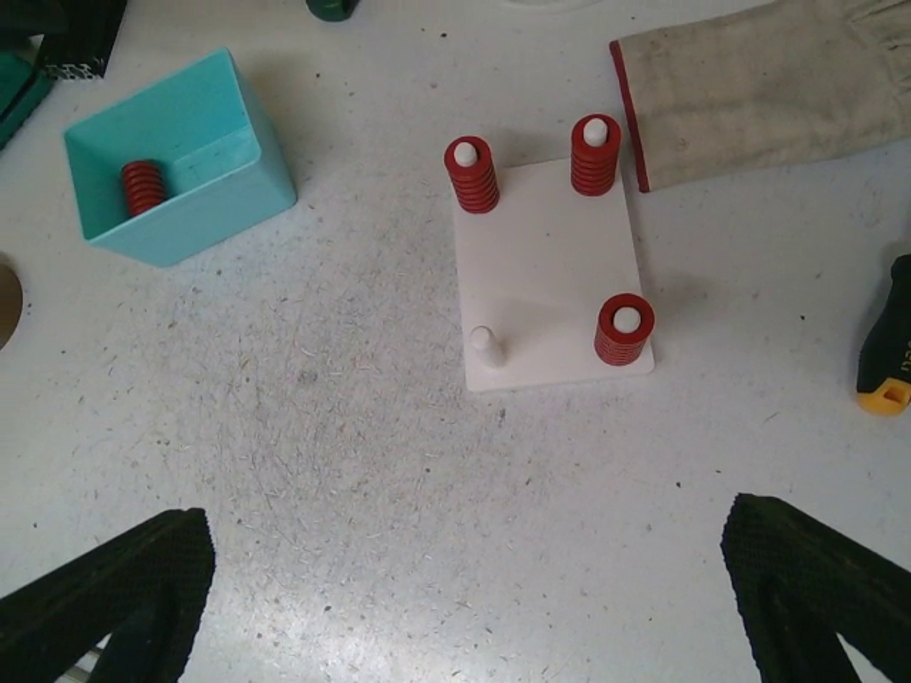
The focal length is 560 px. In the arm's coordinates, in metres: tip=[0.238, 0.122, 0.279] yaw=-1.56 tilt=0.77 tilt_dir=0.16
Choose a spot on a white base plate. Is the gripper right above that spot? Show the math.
White base plate: at (547, 269)
Going straight down, the gripper lands at: (526, 510)
Offset right in the picture ≈ 0.021 m
Offset up in the picture ≈ 0.156 m
Picture right, in the arm's axes = (cos(yaw), sin(yaw)) = (cos(-1.56), sin(-1.56)) = (0.011, -1.000)
Picture up, in the arm's axes = (-sin(yaw), cos(yaw)) = (1.000, 0.011)
Move = offset right · picture right + offset up · picture up = 0.021 · (0.011, -1.000) + 0.156 · (1.000, 0.011) = (0.156, -0.019) m
Goal = tip + move = (0.238, 0.122) + (0.156, -0.019) = (0.394, 0.103) m
Length of the move = √(0.156² + (-0.019)²) = 0.157 m
Lined up (within 0.02 m)? 0.157 ≥ 0.02, so no
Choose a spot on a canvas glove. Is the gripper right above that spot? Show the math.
Canvas glove: at (756, 77)
Going straight down, the gripper lands at: (526, 510)
Offset right in the picture ≈ 0.171 m
Offset up in the picture ≈ 0.284 m
Picture right, in the arm's axes = (cos(yaw), sin(yaw)) = (cos(-1.56), sin(-1.56)) = (0.011, -1.000)
Picture up, in the arm's axes = (-sin(yaw), cos(yaw)) = (1.000, 0.011)
Move = offset right · picture right + offset up · picture up = 0.171 · (0.011, -1.000) + 0.284 · (1.000, 0.011) = (0.286, -0.168) m
Goal = tip + move = (0.238, 0.122) + (0.286, -0.168) = (0.524, -0.046) m
Length of the move = √(0.286² + (-0.168)²) = 0.332 m
Lined up (within 0.02 m)? 0.332 ≥ 0.02, so no
